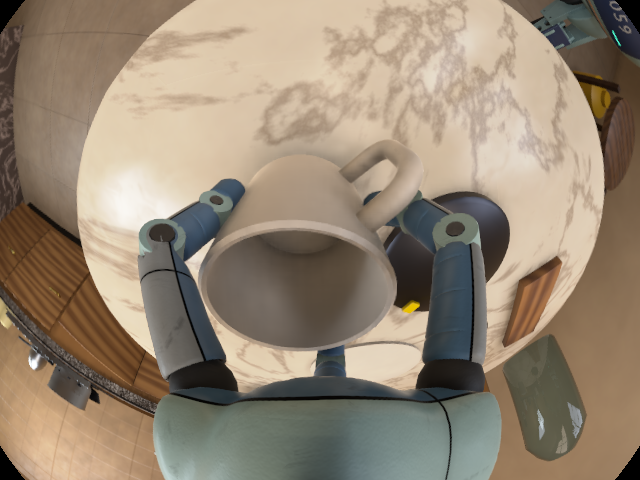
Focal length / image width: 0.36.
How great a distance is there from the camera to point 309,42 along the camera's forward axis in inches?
4.90

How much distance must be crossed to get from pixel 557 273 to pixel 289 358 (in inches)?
21.33

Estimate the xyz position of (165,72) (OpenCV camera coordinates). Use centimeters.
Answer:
(-13.2, -14.3, 12.6)

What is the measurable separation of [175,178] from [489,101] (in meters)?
0.30

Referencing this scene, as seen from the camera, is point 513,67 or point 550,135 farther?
point 550,135

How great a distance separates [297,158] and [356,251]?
0.07 m

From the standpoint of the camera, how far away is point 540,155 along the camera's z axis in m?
0.16

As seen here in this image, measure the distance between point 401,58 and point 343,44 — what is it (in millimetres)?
45

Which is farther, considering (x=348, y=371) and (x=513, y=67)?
(x=348, y=371)

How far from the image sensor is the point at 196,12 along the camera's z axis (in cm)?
9.8

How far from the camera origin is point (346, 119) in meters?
0.16

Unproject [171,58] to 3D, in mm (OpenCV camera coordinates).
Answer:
(-124, -152, 120)

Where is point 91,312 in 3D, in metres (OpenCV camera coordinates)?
(-1.017, 0.323, 0.619)

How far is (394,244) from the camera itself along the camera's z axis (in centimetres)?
21.8

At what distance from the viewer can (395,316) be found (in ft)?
1.04

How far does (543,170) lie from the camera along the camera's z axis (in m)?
0.17

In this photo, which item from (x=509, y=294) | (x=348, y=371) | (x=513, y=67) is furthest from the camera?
(x=348, y=371)

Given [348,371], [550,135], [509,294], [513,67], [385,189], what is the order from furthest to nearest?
[348,371] → [509,294] → [550,135] → [513,67] → [385,189]

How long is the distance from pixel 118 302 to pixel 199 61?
46.5 cm

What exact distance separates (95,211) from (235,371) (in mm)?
465

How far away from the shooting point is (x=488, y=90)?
13.3 cm

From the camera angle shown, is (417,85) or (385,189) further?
(417,85)

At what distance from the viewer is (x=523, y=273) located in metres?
0.27
